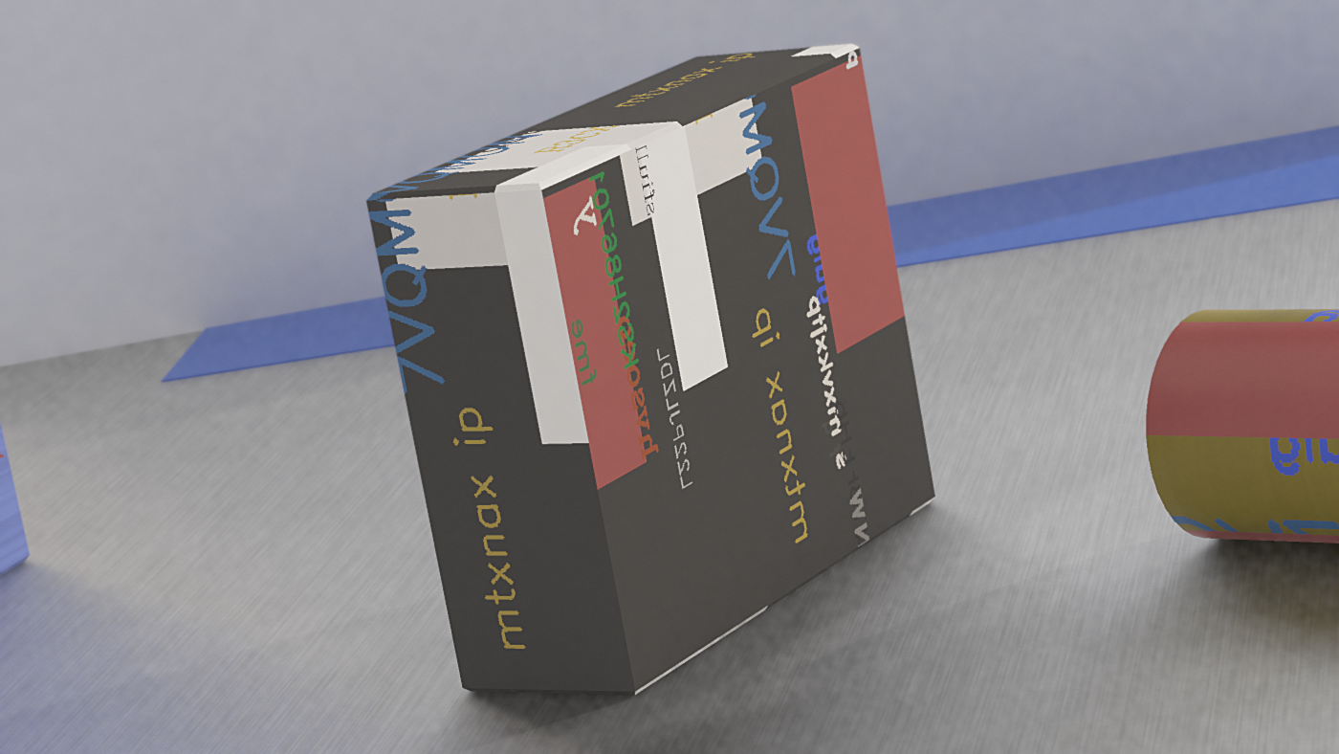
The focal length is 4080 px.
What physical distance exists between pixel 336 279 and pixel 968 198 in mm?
136

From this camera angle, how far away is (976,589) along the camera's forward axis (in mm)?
586

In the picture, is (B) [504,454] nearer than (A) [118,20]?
Yes

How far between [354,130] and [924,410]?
8.36 inches

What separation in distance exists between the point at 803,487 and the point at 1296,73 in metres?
0.299

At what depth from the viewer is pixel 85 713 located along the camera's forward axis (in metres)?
0.606

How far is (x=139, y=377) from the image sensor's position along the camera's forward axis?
0.839 metres

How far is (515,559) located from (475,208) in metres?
0.051

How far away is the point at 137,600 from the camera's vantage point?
664mm

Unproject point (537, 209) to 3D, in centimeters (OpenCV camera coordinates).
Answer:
(-1.8, -2.3, 55.0)

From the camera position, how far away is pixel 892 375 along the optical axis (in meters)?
0.626

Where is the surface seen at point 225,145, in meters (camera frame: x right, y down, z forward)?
(-0.094, -0.049, 0.866)

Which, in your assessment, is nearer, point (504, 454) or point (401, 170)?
point (504, 454)

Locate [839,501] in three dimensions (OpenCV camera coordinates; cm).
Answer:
(2.5, 1.9, 61.2)

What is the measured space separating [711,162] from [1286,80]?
0.312 metres

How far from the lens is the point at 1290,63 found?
0.867m

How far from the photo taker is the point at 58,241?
87.0cm

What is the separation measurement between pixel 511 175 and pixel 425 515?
0.450 ft

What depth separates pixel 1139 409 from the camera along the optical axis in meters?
0.669

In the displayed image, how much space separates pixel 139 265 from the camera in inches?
34.32

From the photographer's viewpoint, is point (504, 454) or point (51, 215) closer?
point (504, 454)
